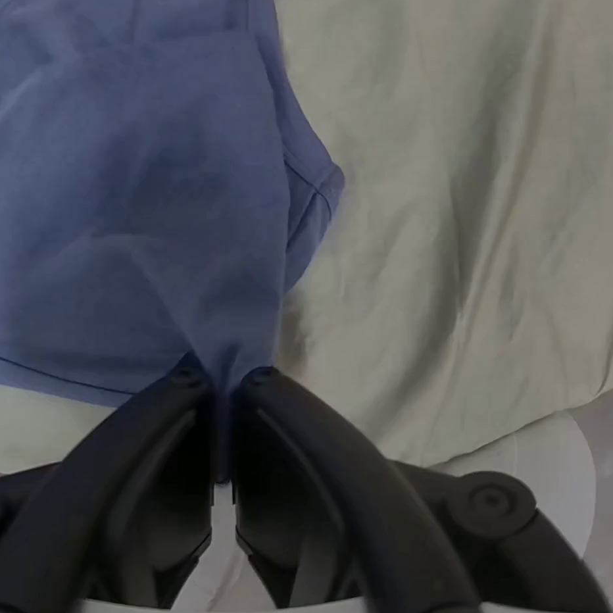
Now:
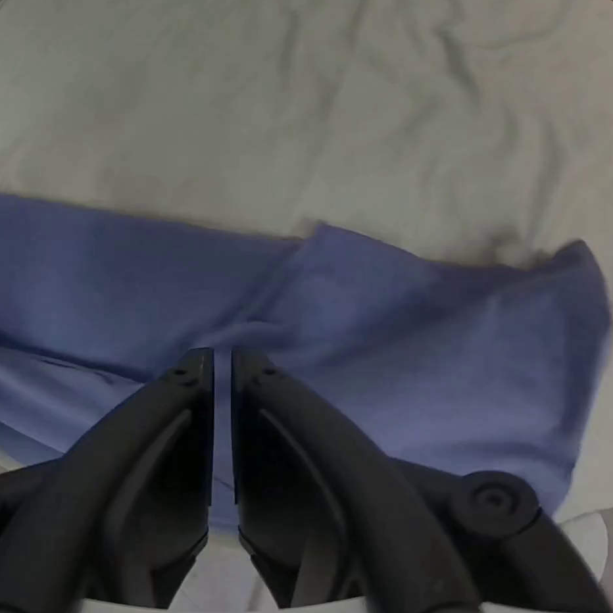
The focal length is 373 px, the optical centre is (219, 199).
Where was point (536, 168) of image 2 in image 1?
[328, 1]
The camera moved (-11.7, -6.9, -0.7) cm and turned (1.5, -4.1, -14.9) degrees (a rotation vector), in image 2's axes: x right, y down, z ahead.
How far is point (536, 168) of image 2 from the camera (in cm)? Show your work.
Match in image 1: (328, 1)
Lens distortion: too large to triangulate
Depth ≈ 20.2 cm
